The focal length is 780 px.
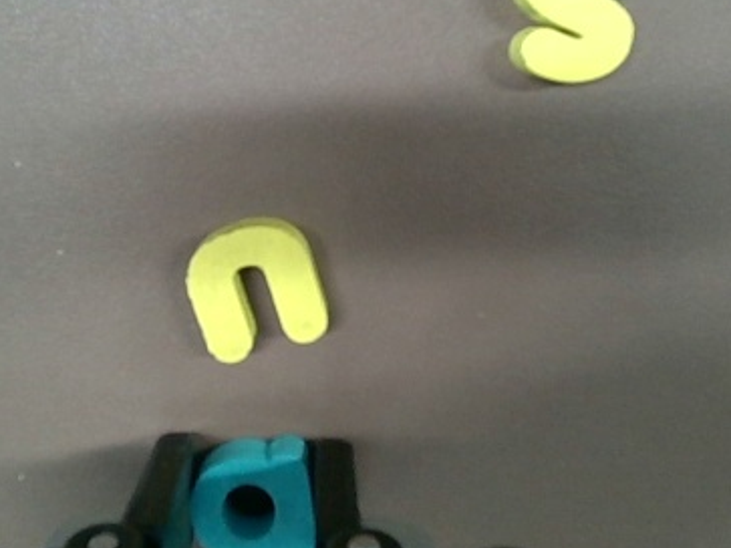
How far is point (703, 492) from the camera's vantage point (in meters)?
0.167

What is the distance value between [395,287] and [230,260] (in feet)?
0.105

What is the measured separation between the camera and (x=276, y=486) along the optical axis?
148mm

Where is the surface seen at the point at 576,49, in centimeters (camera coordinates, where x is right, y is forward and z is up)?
(3.6, 13.2, 3.8)

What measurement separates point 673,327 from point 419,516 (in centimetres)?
6.3

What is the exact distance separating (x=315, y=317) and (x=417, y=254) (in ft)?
0.075

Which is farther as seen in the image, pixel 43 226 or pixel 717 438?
pixel 717 438

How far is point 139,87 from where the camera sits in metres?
0.137

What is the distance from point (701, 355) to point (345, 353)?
0.069 m

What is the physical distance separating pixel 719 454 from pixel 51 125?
0.145 meters

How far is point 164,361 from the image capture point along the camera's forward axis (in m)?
0.152

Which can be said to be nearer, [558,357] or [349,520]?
[349,520]

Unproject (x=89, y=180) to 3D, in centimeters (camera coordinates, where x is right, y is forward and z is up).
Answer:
(-5.1, 14.1, 1.7)

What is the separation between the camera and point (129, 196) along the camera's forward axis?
14.2cm

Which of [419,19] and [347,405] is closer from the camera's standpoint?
[419,19]

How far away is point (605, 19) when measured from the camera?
0.131m

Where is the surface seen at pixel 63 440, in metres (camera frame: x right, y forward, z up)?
(-0.061, 0.156, -0.033)

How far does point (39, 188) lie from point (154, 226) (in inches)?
0.89

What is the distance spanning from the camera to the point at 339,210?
145 millimetres

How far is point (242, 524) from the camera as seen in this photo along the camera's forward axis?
15.3cm

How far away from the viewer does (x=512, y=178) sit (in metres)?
0.145
